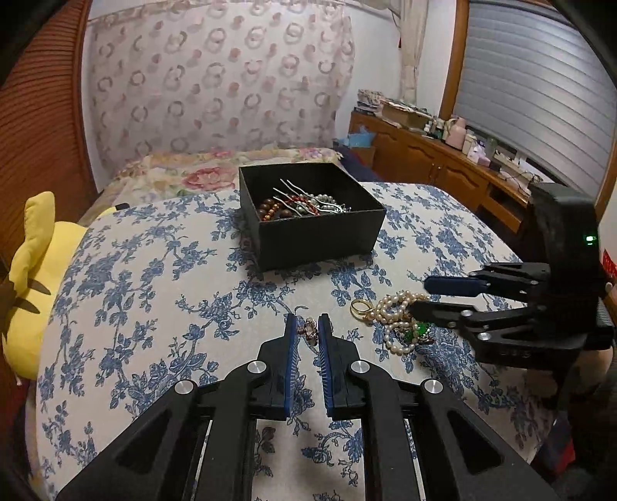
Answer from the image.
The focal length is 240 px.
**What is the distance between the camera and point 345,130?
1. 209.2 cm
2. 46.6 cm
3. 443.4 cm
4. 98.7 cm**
1

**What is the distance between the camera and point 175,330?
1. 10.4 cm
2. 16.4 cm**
2

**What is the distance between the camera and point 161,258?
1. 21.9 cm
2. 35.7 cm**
1

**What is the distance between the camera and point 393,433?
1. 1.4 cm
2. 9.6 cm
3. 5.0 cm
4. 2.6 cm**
3

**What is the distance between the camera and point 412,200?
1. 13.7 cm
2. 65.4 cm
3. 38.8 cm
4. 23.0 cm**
3

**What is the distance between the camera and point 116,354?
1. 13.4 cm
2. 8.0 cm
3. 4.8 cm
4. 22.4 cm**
1

